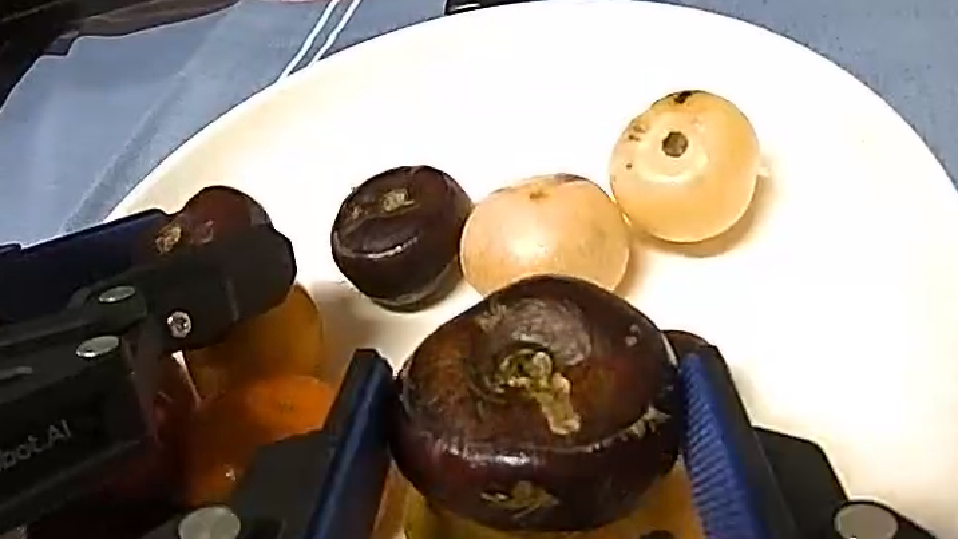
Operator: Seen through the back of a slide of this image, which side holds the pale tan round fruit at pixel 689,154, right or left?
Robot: left
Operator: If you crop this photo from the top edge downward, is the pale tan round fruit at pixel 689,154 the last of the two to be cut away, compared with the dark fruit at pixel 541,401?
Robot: no
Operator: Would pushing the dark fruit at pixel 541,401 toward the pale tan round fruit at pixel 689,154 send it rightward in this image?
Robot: yes
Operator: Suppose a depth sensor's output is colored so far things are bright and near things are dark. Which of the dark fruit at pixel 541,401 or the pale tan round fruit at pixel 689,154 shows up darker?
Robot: the dark fruit
